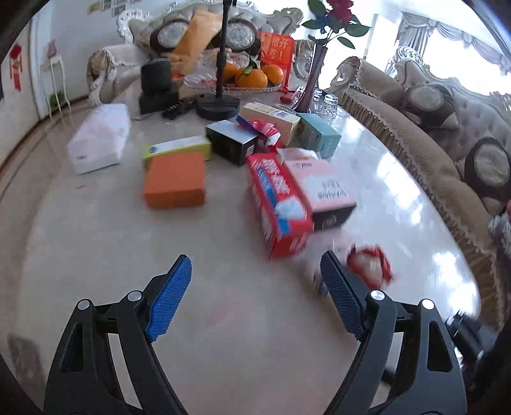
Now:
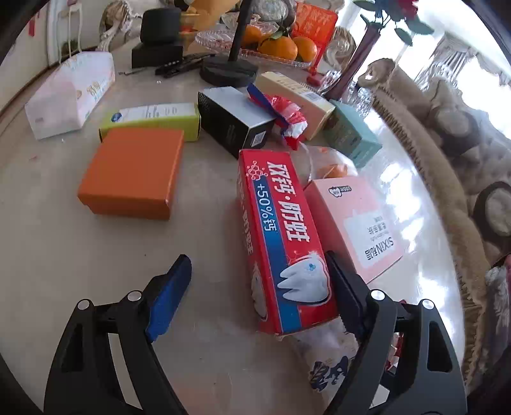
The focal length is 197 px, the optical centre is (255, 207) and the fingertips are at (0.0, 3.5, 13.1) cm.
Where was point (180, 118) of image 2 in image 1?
[199, 145]
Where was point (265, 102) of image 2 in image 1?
[249, 126]
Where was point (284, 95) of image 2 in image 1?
[261, 118]
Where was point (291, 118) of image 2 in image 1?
[268, 132]
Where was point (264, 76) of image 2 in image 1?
[245, 107]
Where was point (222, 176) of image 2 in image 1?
[233, 178]
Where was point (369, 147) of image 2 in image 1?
[330, 139]
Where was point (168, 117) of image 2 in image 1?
[191, 145]
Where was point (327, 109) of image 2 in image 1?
[293, 120]
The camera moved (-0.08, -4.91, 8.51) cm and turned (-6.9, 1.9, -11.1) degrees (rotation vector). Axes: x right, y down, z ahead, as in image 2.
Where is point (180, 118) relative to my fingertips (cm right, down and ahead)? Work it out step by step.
In image 1: (199, 145)
Lens distortion: too large to triangulate
Depth by eye ≈ 14.8 cm
Right of the camera ≈ -6.4 cm
Down from the camera ≈ -7.6 cm
From the fingertips = (right, down, depth) - fingertips = (-6.4, -7.6, 14.8) - (0.0, 3.5, 13.1) = (-6.4, -11.1, 1.7) cm
Would closing now pinch that exact spot? no
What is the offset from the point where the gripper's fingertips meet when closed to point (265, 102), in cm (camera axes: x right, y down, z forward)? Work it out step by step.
In image 1: (249, 126)
Lens distortion: too large to triangulate
Depth by eye ≈ 16.0 cm
Right of the camera ≈ 0.9 cm
Down from the camera ≈ -9.4 cm
From the fingertips = (right, down, depth) - fingertips = (0.9, -9.4, 16.0) - (0.0, 3.5, 13.1) = (0.9, -12.9, 2.9) cm
Would closing now pinch that exact spot? no
